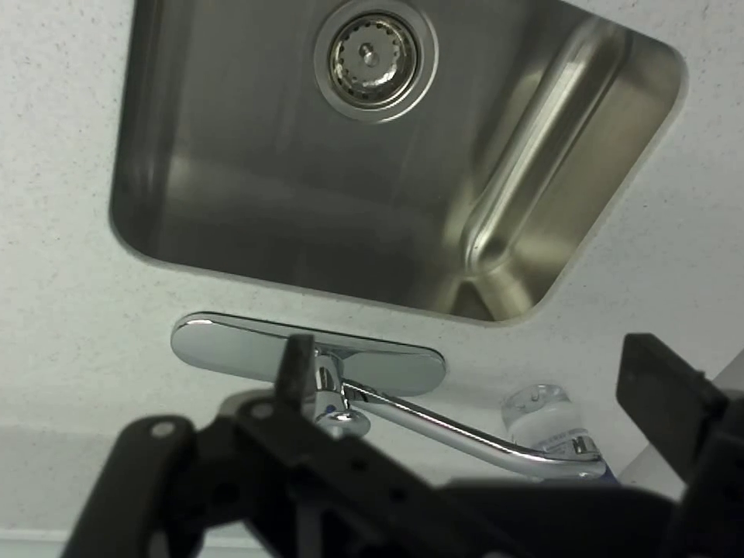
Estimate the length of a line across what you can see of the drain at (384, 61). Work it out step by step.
Physical span ≈ 11.5 cm
Edge pixels: (314, 61), (436, 61)
Span in the image = 436 − 314 = 122 px
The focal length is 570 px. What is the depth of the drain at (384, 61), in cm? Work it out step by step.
Depth = focal length × physical span ÷ span in the image = 570 × 11.5 ÷ 122 = 53.7 cm
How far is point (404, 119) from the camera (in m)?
0.565
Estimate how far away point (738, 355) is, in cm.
63.9
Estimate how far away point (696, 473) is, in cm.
9.0
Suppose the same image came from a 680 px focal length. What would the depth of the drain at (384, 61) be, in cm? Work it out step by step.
Depth = focal length × physical span ÷ span in the image = 680 × 11.5 ÷ 122 = 64.1 cm
